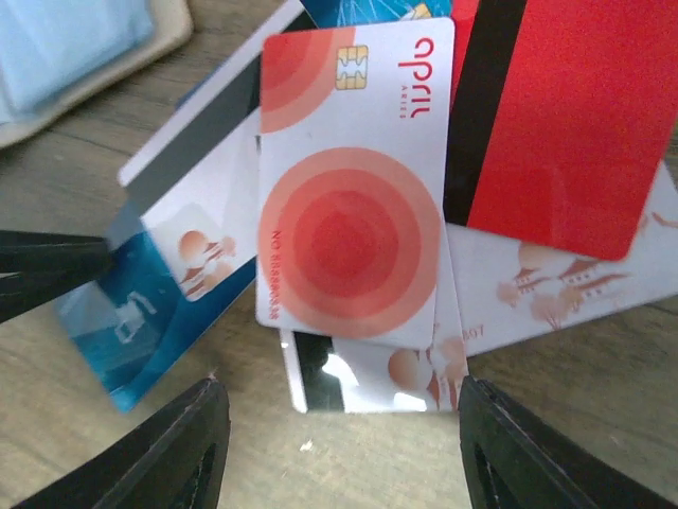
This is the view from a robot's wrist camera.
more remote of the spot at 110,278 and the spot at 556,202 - the spot at 110,278
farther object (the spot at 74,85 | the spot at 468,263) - the spot at 74,85
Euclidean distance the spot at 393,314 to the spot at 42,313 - 0.146 m
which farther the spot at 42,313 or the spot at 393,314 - the spot at 42,313
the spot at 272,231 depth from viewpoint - 0.125 m
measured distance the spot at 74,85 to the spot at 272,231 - 0.089 m
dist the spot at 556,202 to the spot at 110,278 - 0.149 m
